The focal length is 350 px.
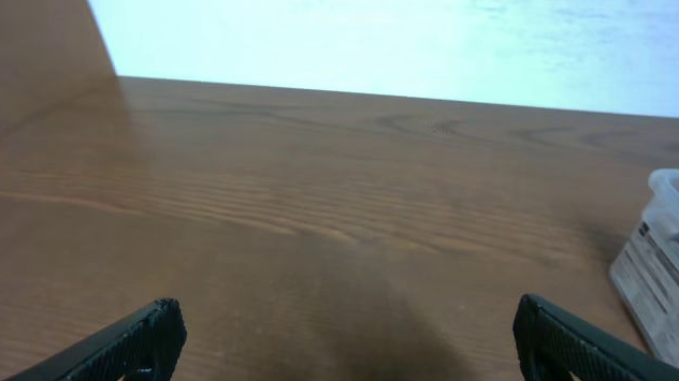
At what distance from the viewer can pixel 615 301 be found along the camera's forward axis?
0.278 metres

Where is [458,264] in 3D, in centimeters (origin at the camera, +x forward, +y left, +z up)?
(30.7, -10.5, -6.5)

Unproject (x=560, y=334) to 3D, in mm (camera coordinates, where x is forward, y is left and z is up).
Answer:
(75, -48, -31)

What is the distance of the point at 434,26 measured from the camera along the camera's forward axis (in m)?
0.504

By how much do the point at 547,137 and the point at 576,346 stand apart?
0.489 m

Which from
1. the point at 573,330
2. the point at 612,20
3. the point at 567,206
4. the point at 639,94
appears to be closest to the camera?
the point at 573,330

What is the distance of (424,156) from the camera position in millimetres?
444

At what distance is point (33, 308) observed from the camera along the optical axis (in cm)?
27.1

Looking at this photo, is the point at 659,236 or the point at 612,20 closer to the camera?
the point at 659,236

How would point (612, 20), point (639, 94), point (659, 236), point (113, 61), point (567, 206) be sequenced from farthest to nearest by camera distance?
1. point (113, 61)
2. point (639, 94)
3. point (612, 20)
4. point (567, 206)
5. point (659, 236)

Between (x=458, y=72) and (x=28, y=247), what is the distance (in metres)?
0.571

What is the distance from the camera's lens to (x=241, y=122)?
0.515 meters

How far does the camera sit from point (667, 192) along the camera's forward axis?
0.231m

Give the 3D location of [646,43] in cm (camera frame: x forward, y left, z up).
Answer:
(47.6, -42.4, 20.4)

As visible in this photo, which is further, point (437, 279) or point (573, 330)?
point (437, 279)

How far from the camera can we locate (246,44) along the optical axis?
569 mm

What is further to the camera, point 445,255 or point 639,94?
point 639,94

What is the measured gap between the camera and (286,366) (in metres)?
0.236

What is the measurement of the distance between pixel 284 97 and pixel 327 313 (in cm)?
41.5

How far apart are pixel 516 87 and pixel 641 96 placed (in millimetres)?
183

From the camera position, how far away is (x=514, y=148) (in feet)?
1.505

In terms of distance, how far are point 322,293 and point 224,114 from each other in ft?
1.192

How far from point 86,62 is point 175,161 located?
340 millimetres
